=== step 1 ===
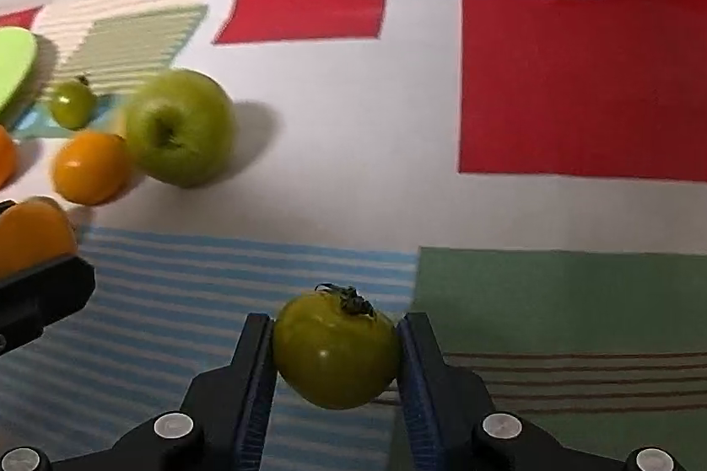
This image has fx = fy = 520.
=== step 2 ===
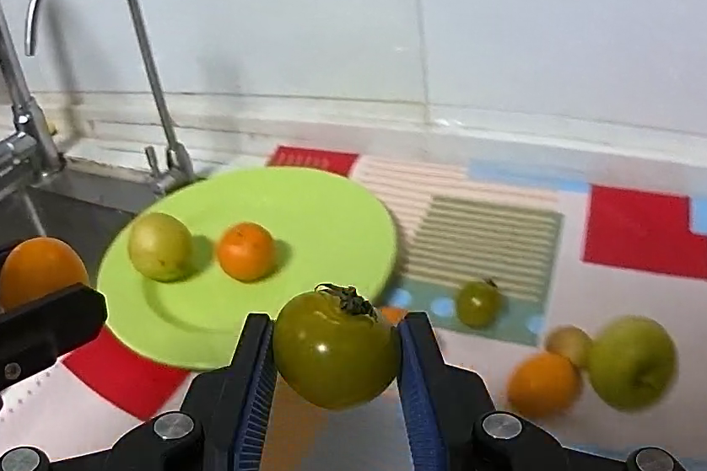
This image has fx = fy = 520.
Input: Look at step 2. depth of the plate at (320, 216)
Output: 40cm
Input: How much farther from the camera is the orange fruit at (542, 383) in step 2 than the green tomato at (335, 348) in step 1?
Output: 12cm
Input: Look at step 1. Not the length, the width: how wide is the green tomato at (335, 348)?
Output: 3cm
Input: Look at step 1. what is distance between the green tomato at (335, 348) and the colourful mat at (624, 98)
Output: 19cm
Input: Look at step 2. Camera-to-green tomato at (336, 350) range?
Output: 11cm
